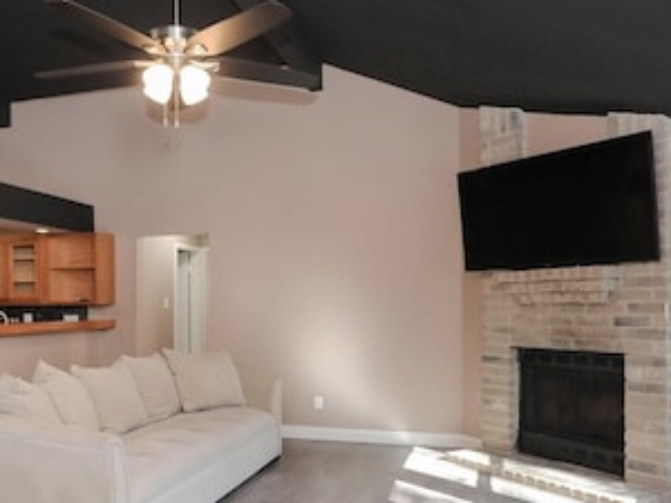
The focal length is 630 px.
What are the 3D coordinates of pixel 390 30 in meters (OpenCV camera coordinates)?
(0.34, -1.46, 4.43)

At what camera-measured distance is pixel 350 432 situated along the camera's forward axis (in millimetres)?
5536

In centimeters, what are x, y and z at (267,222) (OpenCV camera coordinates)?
(-65, -25, 581)

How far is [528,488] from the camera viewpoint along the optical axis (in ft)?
13.8

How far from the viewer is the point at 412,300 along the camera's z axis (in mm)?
5482

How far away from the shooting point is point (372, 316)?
556cm

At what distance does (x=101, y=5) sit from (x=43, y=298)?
9.30 ft

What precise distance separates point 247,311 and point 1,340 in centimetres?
214

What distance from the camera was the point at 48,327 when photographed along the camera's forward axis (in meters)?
5.15

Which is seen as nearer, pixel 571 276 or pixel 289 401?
pixel 571 276

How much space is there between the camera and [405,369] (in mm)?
5468

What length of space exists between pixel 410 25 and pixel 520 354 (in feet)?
8.40

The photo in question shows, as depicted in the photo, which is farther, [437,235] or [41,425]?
[437,235]

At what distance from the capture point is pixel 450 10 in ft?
12.6

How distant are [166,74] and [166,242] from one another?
3894mm

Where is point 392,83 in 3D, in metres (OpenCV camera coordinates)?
(0.45, -1.39, 5.56)

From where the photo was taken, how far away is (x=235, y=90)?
5.80 meters

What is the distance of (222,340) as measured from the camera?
584 centimetres

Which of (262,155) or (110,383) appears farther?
(262,155)

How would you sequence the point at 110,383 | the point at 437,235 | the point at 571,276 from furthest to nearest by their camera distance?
the point at 437,235
the point at 571,276
the point at 110,383

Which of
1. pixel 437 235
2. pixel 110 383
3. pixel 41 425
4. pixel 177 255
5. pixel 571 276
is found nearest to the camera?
pixel 41 425

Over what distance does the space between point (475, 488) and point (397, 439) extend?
132cm

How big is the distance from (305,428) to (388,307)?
1328mm
